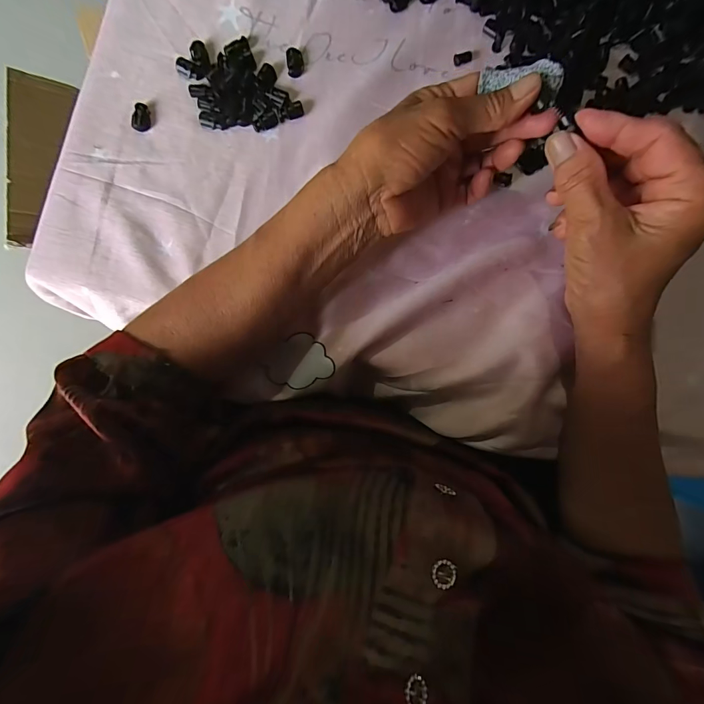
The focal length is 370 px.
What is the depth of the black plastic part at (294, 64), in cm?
31.0
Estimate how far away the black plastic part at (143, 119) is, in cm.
30.7
